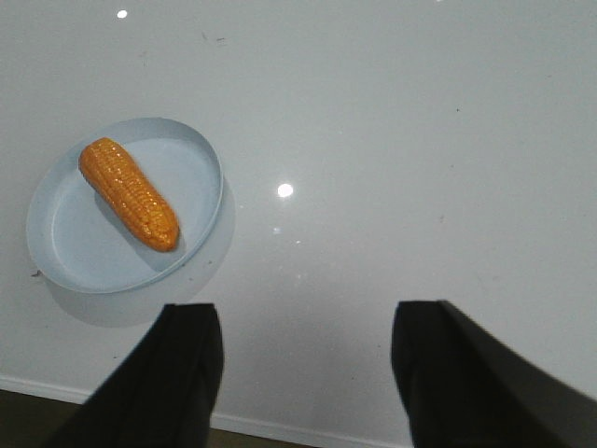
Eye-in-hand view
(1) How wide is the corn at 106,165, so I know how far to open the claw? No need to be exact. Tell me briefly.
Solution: A grasp on the corn at 106,165 requires a jaw opening of about 38 mm.
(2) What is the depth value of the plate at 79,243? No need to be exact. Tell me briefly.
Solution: In camera coordinates, the plate at 79,243 has a depth of 423 mm.
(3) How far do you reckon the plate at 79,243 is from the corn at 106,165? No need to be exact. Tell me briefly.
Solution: The 3D distance between the plate at 79,243 and the corn at 106,165 comes to 77 mm.
